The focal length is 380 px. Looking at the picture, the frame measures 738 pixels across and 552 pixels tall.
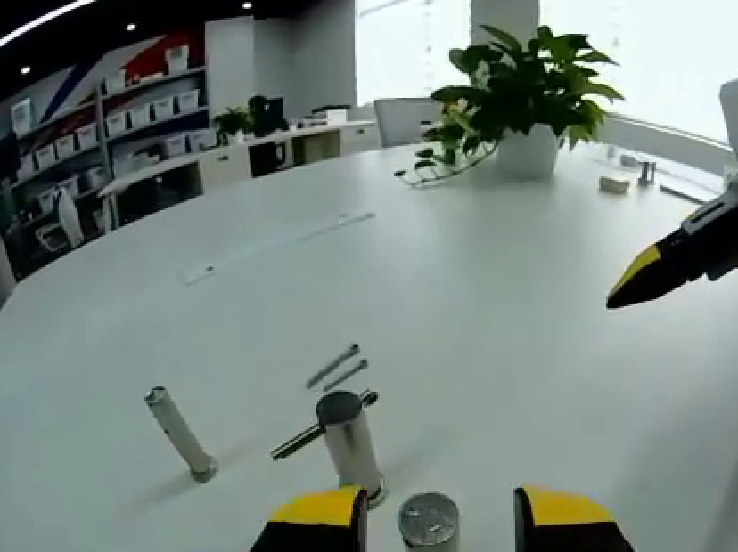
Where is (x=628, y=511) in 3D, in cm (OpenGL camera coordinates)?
(12.7, -11.7, -12.7)

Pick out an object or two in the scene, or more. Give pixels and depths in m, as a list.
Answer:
- short upright metal pin (428, 545): 0.089 m
- potted plant (526, 89): 0.660 m

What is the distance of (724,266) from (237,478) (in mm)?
313

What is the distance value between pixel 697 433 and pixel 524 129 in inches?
25.42

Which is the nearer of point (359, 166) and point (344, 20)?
point (359, 166)

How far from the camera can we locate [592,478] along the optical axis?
0.498 feet

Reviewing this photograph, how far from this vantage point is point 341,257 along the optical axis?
1.451 feet

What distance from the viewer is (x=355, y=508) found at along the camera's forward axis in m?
0.09

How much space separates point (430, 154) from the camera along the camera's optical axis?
71.3 cm

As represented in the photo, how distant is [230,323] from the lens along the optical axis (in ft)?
1.11

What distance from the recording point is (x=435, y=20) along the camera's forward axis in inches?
112.43

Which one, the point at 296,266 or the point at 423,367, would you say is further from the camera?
the point at 296,266

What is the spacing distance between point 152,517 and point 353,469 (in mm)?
134

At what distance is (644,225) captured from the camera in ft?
1.60

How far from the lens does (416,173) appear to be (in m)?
0.82

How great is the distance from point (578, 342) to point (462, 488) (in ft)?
0.52

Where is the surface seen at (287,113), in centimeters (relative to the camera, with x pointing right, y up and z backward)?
(-134.7, 257.8, -549.9)

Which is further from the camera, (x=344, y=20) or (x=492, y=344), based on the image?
(x=344, y=20)
